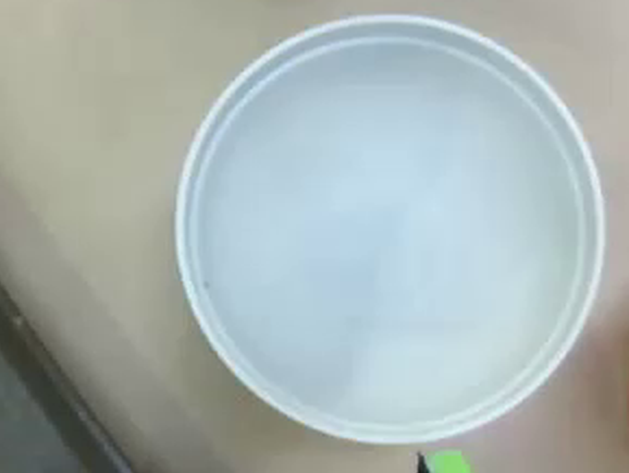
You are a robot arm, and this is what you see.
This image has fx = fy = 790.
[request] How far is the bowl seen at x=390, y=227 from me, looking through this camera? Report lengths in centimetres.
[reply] 24.8 centimetres
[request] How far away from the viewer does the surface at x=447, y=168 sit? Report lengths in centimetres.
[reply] 24.4 centimetres
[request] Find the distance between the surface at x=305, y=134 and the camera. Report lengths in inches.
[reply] 9.0 inches
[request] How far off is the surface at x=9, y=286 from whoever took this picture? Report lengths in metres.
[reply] 0.244 metres
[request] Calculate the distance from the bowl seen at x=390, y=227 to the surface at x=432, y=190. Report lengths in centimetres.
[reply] 1.7 centimetres
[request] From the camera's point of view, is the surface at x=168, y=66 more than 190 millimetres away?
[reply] Yes
